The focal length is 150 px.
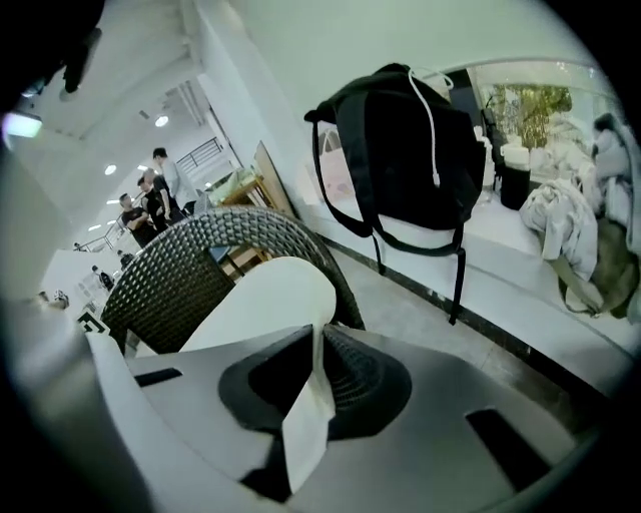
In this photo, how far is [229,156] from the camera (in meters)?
4.704

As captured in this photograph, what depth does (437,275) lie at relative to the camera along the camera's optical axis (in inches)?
17.96

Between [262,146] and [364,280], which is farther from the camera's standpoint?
[262,146]

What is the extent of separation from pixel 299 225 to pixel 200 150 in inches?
294.00

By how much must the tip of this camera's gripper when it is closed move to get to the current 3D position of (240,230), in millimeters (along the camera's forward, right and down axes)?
(152, -141, -96)

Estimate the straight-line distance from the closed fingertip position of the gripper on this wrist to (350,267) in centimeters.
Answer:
84.5

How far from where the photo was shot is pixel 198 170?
463.0cm

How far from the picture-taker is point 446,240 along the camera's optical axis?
0.344 metres

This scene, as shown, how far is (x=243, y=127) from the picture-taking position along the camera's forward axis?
1.101 m

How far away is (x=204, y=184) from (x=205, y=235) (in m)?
7.053

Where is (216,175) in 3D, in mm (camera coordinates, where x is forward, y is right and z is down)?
(5012, -4224, -3173)

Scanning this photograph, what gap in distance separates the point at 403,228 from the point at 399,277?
301 millimetres

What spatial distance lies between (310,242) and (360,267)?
2.389 feet

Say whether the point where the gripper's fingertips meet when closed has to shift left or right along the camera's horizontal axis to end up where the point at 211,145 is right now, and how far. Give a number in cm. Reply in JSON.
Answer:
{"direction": "left", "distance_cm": 432.3}

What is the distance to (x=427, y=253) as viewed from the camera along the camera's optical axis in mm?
289

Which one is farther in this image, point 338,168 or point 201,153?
point 201,153

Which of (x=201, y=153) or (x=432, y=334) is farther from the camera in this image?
(x=201, y=153)

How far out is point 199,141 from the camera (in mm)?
4150

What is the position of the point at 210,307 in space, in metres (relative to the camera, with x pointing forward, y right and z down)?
(0.293, -0.254, 0.122)

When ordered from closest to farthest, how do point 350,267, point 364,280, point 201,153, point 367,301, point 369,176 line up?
point 369,176, point 367,301, point 364,280, point 350,267, point 201,153

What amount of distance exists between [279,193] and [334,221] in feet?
2.483

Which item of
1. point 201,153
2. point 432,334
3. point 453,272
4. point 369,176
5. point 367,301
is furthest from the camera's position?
point 201,153

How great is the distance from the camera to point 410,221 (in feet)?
1.305

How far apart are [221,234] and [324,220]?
2.641 feet

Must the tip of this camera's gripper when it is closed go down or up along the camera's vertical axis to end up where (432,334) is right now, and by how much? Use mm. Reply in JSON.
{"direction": "down", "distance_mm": 252}

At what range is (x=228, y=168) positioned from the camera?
508.1cm

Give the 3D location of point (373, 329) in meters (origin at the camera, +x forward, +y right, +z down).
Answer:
(0.599, 0.224, 0.325)
